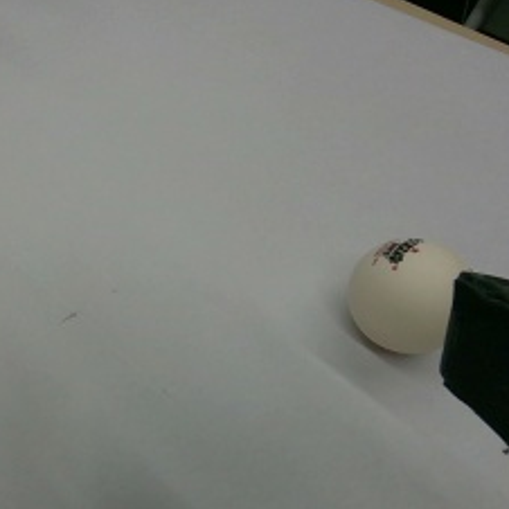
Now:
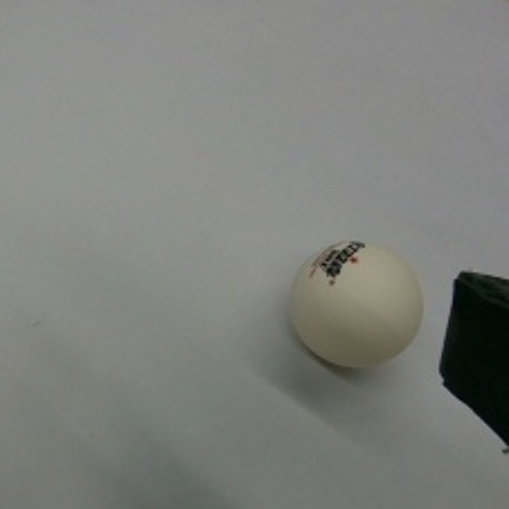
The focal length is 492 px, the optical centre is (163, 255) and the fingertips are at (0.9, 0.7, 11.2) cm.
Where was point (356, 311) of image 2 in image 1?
[415, 298]
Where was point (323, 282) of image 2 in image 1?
[386, 268]
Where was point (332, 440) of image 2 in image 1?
[382, 418]
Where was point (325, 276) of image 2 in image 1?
[388, 263]
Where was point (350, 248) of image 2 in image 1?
[410, 242]
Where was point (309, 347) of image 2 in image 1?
[364, 333]
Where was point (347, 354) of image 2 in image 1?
[403, 339]
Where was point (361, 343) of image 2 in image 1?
[418, 325]
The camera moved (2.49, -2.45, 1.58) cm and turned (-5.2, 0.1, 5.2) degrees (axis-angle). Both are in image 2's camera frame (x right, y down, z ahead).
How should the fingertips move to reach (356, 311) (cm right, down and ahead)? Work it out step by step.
Match in image 1: (415, 298)
Lens distortion: small
Without the rotation = (415, 298) rotated by (5.2, -0.1, -5.2) degrees = (414, 230)
Parallax in y = 230 - 311 = -81 px
Pixels from centre = 230 - 255 = -25 px
Depth = (focal length · move down - pixels from centre · move ahead) / parallax = (492 · (-2.45) - (-25) · 1.58) / (-81) = (-1205.4 - (-39.5)) / (-81) = -1165.9 / (-81) = 14.4 cm
Right of the camera = (x - centre x) · depth / focal length = (356 - 163) · 14.4 / 492 = 5.6 cm
Down from the camera = (y - centre y) · depth / focal length = (311 - 255) · 14.4 / 492 = 1.6 cm
Offset = (right, down, depth) - fingertips = (5.6, 1.6, 14.4) - (0.9, 0.7, 11.2) = (4.7, 0.9, 3.2) cm
Between the fingers? no
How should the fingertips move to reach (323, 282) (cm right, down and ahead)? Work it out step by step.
Match in image 1: (386, 268)
Lens distortion: small
Without the rotation = (386, 268) rotated by (5.2, -0.1, -5.2) degrees = (384, 203)
Parallax in y = 203 - 282 = -79 px
Pixels from centre = 203 - 255 = -52 px
Depth = (focal length · move down - pixels from centre · move ahead) / parallax = (492 · (-2.45) - (-52) · 1.58) / (-79) = (-1205.4 - (-82.16)) / (-79) = -1123.24 / (-79) = 14.2 cm
Right of the camera = (x - centre x) · depth / focal length = (323 - 163) · 14.2 / 492 = 4.6 cm
Down from the camera = (y - centre y) · depth / focal length = (282 - 255) · 14.2 / 492 = 0.8 cm
Offset = (right, down, depth) - fingertips = (4.6, 0.8, 14.2) - (0.9, 0.7, 11.2) = (3.7, 0.1, 3.0) cm
Between the fingers? no
